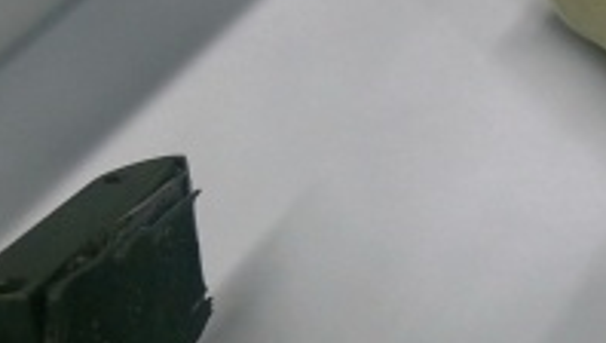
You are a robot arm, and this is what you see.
Operator: What's the camera's distance to the spot at <359, 130>?
Robot: 0.124 metres.
Operator: How far does the spot at <494, 53> lie from the point of view of this shot?
Robot: 0.126 metres.
Operator: Report the point-to-point distance between the spot at <396, 194> and the spot at <478, 62>.
Robot: 0.032 metres.
Operator: What's the depth of the spot at <32, 255> in this frame?
Robot: 0.074 metres.
Operator: Depth to the spot at <353, 130>, please.
Robot: 0.124 metres.
